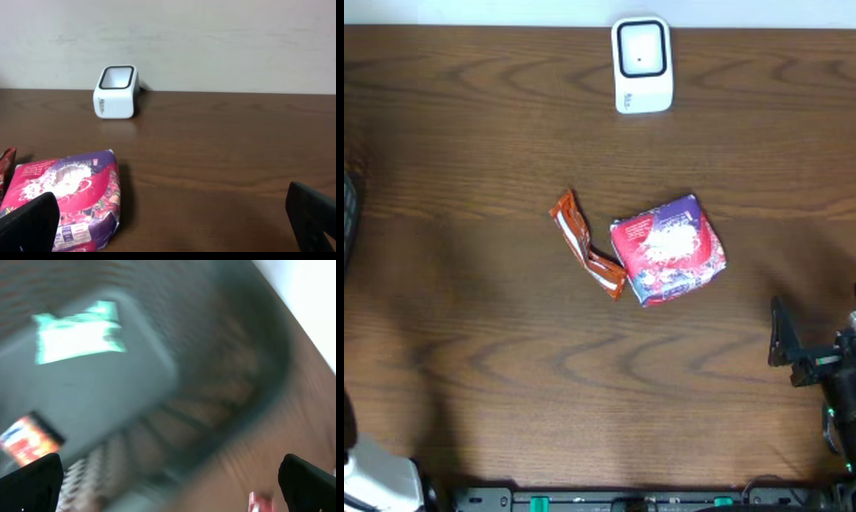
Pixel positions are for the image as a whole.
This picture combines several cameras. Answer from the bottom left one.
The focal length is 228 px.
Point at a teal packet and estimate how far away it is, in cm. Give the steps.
Position in the image: (77, 330)
Edge pixels: (37, 337), (120, 324)
Span in the image = √((120 − 37)² + (337 − 324)²) = 84 px
Actual span ≈ 14.0 cm
Depth = focal length × actual span / span in the image = 228 × 14.0 / 84 = 38.0 cm
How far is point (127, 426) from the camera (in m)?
0.39
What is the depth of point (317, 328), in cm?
48.7
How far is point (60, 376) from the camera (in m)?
0.39
